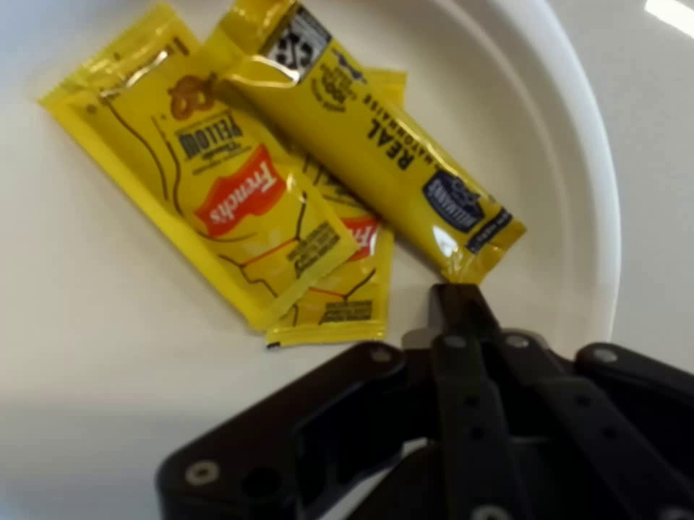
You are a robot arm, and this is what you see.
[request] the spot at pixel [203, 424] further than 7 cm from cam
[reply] Yes
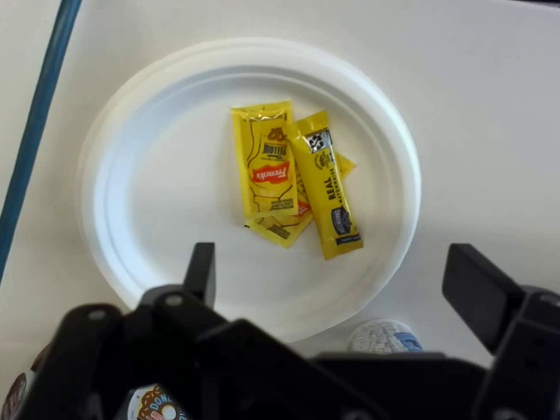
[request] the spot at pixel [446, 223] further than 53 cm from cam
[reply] No
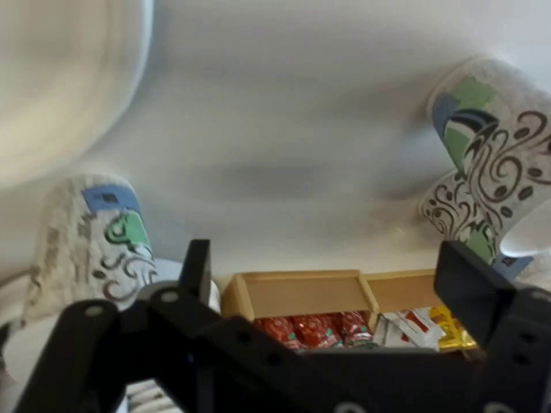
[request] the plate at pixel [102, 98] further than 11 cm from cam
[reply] Yes
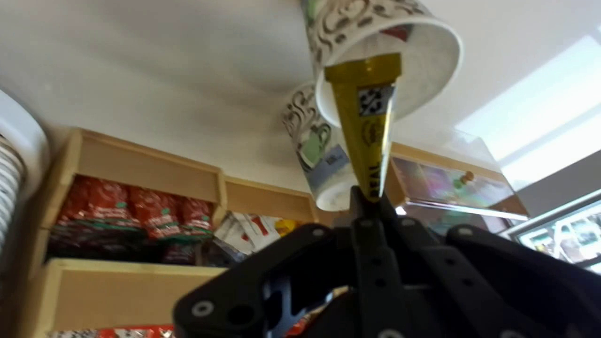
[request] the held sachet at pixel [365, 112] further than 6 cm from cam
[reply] Yes
